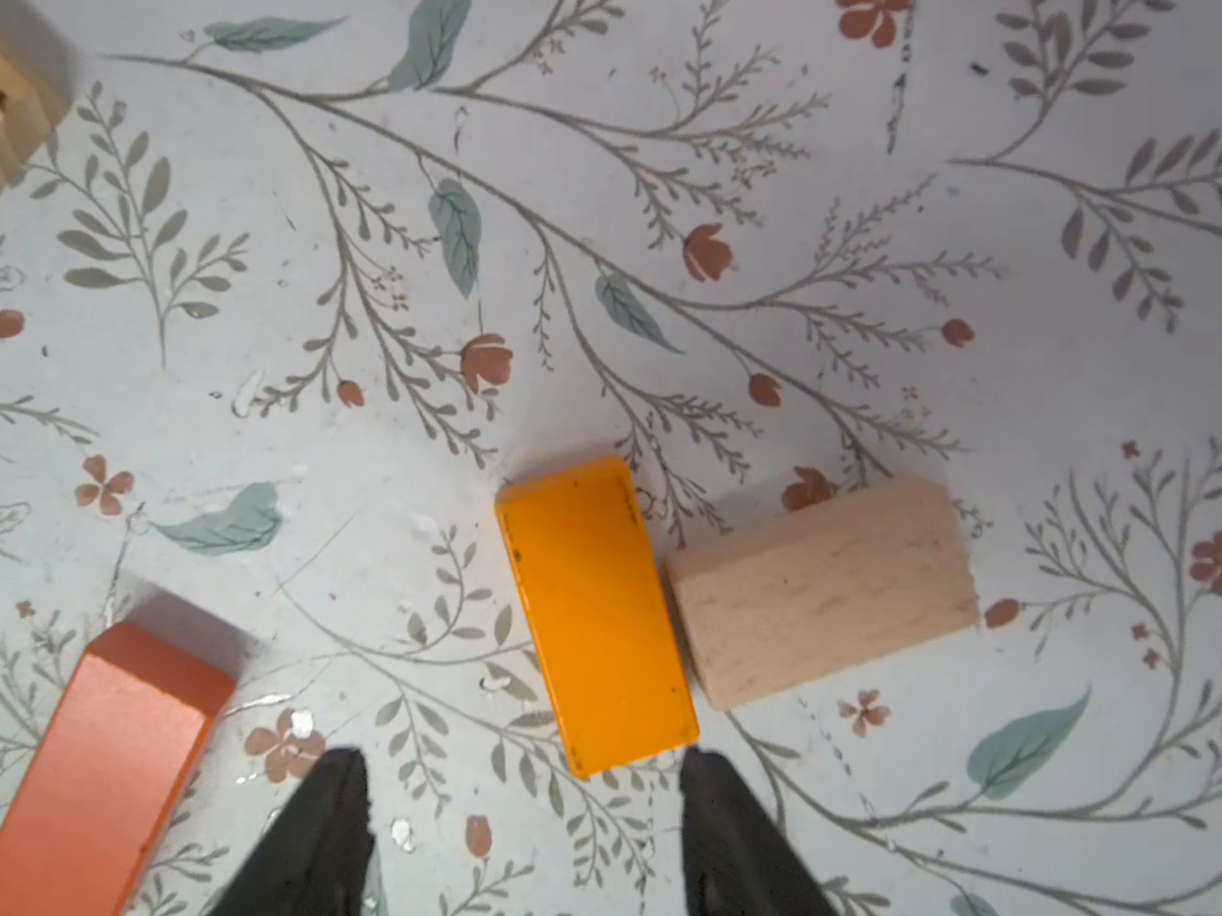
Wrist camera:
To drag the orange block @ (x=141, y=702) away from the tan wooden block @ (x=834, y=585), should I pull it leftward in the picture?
yes

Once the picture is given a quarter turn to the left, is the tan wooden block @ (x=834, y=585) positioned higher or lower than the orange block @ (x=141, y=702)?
higher

